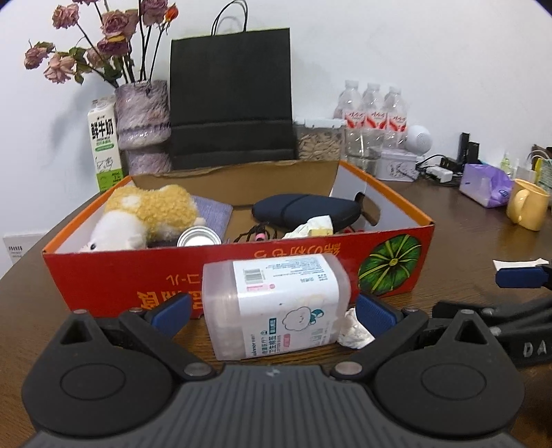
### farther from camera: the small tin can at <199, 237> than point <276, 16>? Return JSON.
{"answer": false}

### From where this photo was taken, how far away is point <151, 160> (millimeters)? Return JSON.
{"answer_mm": 519}

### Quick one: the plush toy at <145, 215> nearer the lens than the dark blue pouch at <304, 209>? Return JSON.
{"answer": true}

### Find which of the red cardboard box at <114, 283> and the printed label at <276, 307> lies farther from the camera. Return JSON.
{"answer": "red cardboard box"}

